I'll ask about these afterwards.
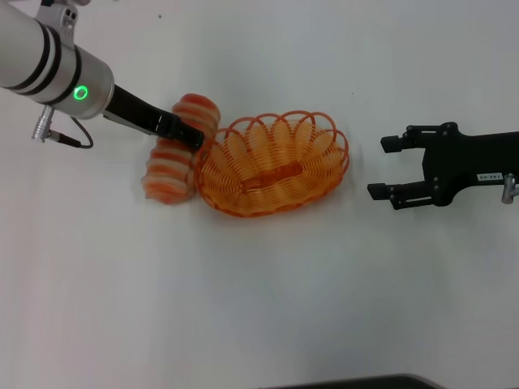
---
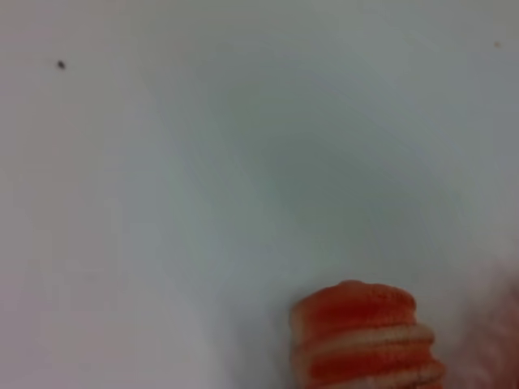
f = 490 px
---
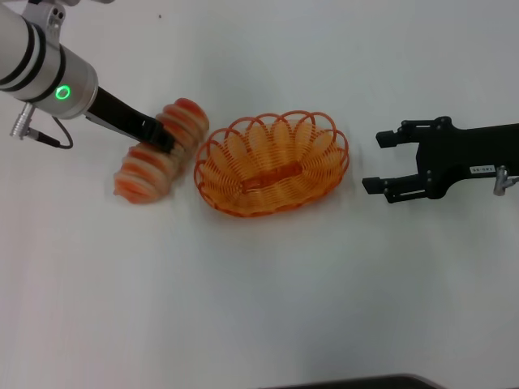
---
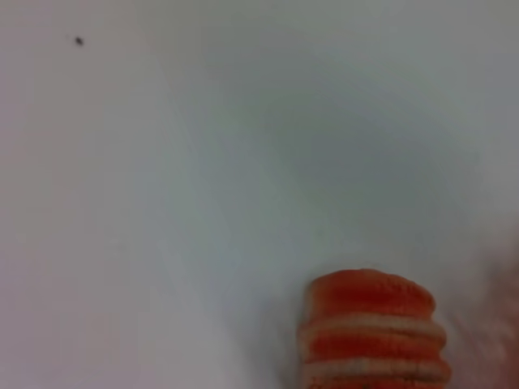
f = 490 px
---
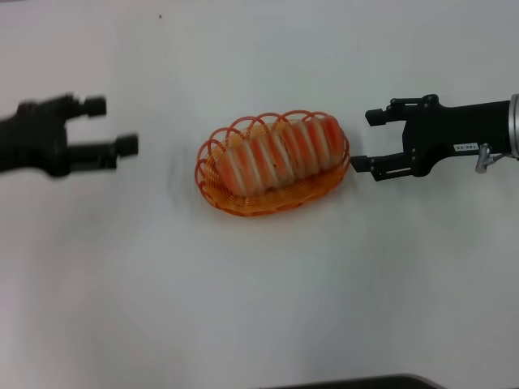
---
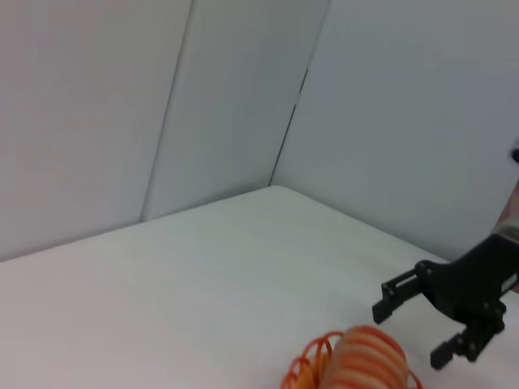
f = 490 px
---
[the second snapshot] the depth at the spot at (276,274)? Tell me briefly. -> Approximately 23.1 cm.
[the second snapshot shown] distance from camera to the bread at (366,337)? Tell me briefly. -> Roughly 18.7 cm from the viewpoint.
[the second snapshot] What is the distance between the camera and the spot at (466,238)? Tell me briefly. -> Maybe 26.3 cm.
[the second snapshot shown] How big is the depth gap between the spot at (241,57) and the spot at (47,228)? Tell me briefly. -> Something like 6.6 cm.
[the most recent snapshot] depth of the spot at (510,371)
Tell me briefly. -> Depth: 53.3 cm.
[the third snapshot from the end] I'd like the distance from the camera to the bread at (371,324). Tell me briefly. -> Looks like 18.8 cm.
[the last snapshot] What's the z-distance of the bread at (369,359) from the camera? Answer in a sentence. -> The camera is 36.4 cm from the bread at (369,359).
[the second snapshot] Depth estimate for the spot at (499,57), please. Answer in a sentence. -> I'd estimate 33.2 cm.
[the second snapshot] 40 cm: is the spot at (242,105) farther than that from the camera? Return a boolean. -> false
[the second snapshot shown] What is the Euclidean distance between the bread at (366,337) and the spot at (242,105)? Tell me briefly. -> Approximately 14.1 cm.
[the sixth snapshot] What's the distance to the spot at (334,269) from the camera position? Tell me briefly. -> Depth: 64.2 cm.
